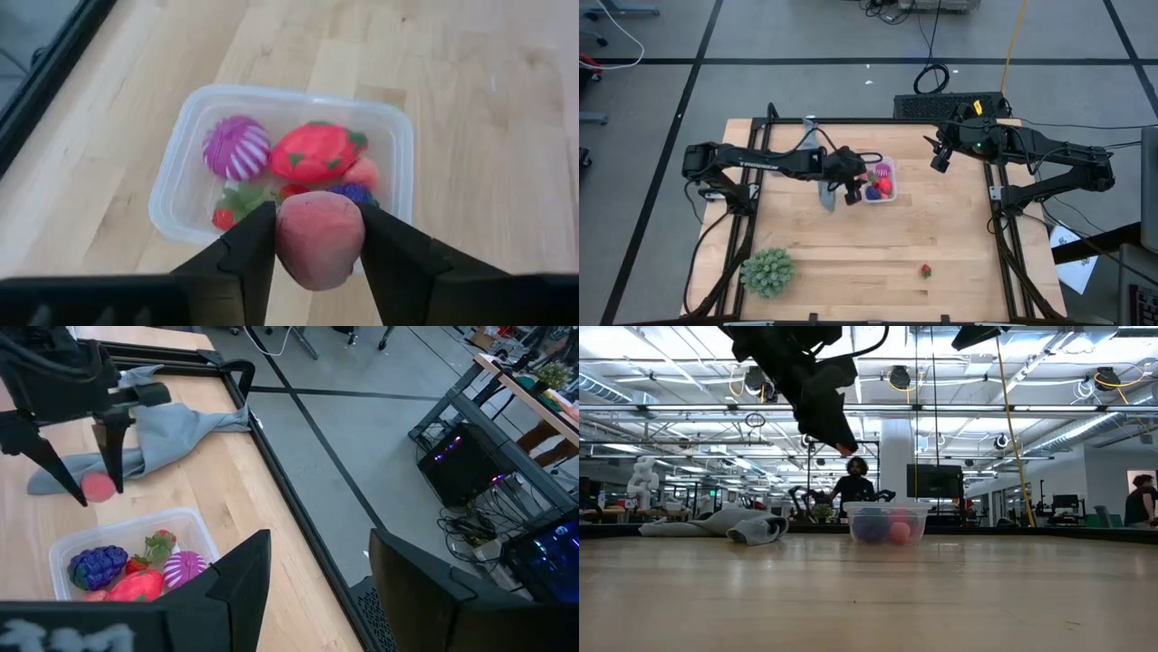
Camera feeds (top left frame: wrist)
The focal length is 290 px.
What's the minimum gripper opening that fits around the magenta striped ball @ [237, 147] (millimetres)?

~52 millimetres

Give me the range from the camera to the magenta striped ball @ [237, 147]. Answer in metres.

~0.221 metres

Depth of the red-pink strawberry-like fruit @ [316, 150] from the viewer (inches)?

~8.3 inches

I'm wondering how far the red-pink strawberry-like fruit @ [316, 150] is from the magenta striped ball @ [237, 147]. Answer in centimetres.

~6.0 centimetres

